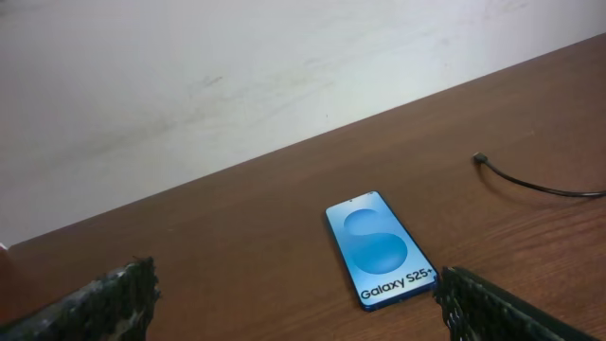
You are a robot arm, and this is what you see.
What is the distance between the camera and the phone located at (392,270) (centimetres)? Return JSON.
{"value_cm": 29.6}
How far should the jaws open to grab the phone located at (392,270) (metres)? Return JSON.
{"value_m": 0.075}
